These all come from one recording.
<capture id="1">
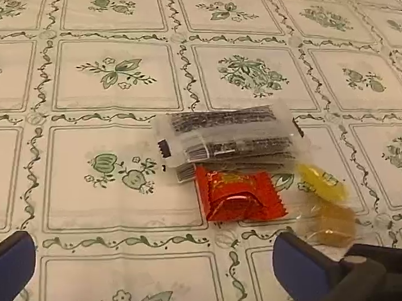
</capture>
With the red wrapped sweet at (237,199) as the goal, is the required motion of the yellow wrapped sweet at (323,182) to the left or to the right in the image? left
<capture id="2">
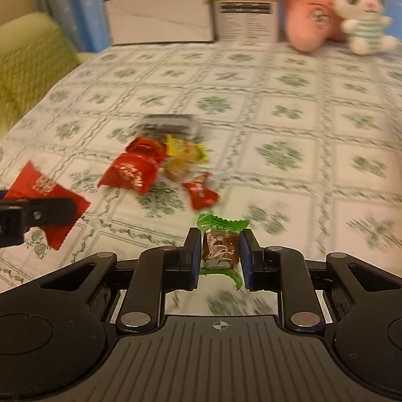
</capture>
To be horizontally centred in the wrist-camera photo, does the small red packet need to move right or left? right
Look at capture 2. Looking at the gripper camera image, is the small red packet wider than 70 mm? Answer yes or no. no
